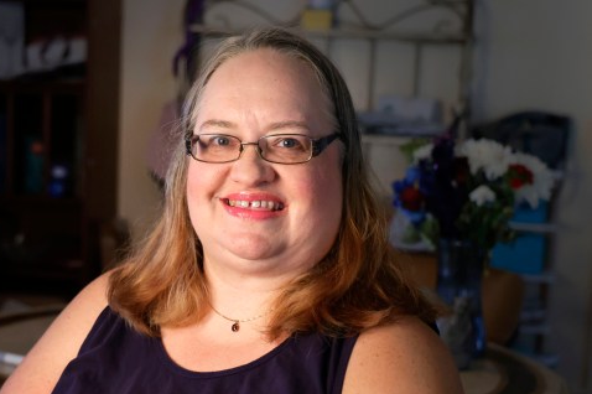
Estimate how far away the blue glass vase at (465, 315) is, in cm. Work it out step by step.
Endpoints: (460, 241), (462, 369)
Real size ≈ 25.6 cm
Size in the image = √((462 - 460)² + (369 - 241)²) = 128 px
Focal length ≈ 980 px
Distance from the camera = focal length · real size / size in the image = 980 · 25.6 / 128 = 196.0 cm
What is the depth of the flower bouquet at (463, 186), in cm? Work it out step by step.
Endpoints: (392, 188), (552, 188)
Real size ≈ 31.9 cm
Size in the image = 552 - 392 = 160 px
Distance from the camera = focal length · real size / size in the image = 980 · 31.9 / 160 = 195.4 cm
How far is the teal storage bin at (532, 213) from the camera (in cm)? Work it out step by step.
Endpoints: (514, 211), (548, 213)
Real size ≈ 12.7 cm
Size in the image = √((548 - 514)² + (213 - 211)²) = 34 px
Distance from the camera = focal length · real size / size in the image = 980 · 12.7 / 34 = 366.1 cm
